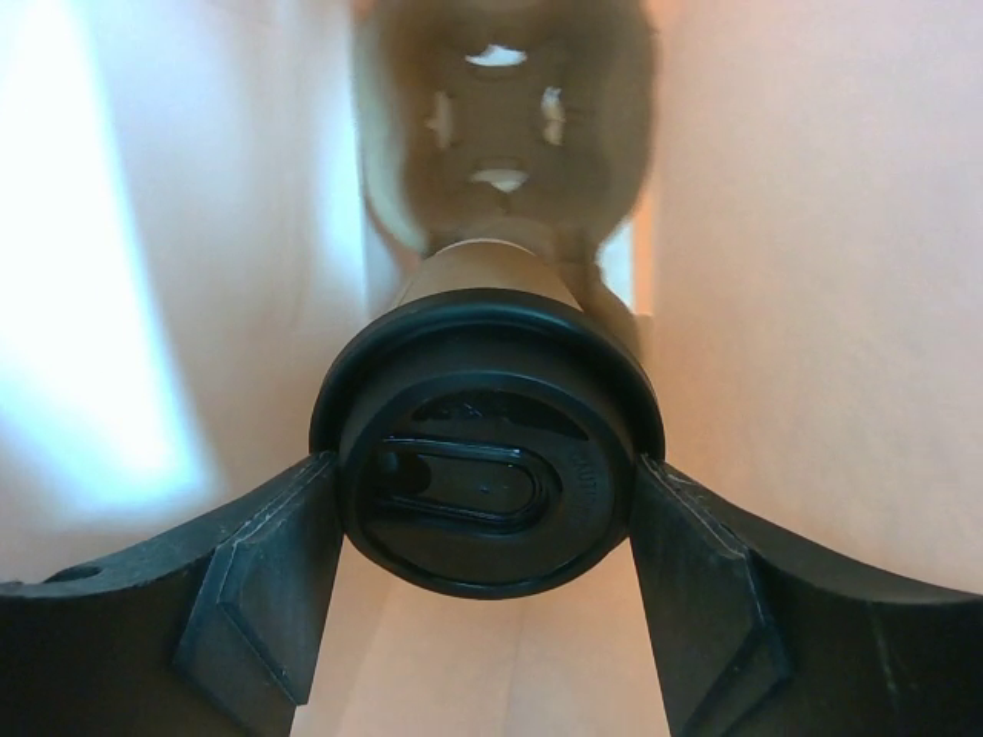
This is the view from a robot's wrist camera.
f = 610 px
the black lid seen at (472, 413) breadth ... 7.2 cm
